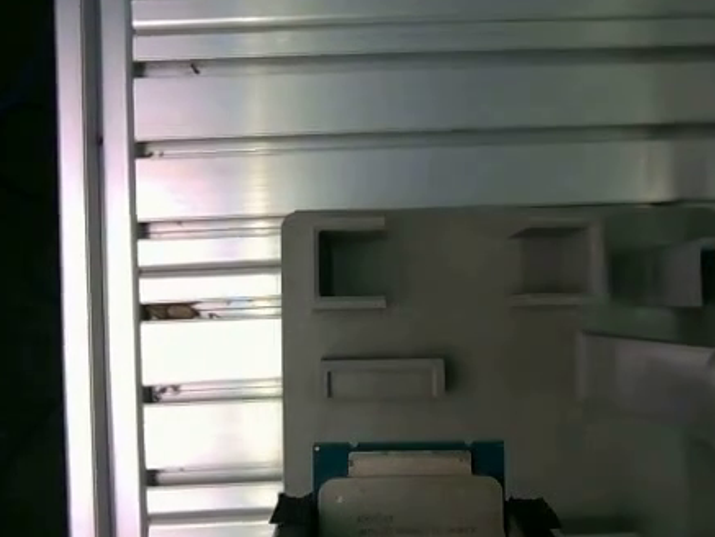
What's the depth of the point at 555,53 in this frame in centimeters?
32.4
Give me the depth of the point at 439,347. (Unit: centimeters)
30.9
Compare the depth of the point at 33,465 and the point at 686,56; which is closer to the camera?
point at 686,56
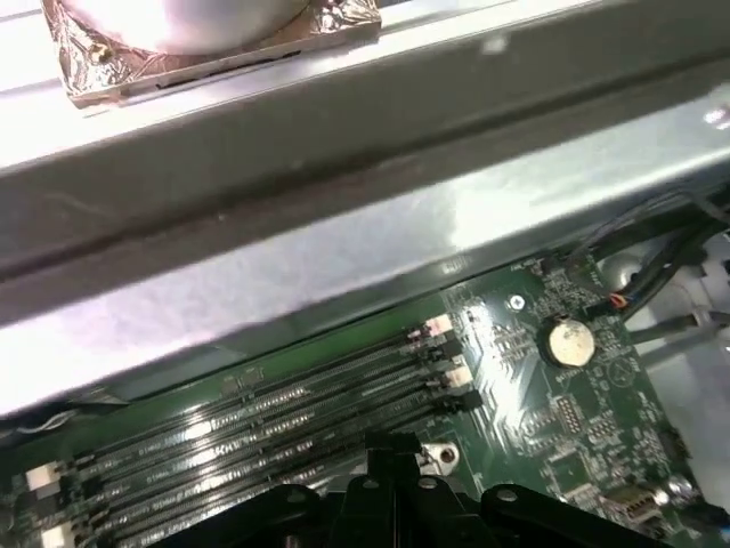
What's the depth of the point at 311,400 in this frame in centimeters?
18.1
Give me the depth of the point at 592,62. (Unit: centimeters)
4.4
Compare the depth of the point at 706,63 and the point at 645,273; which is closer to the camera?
point at 706,63
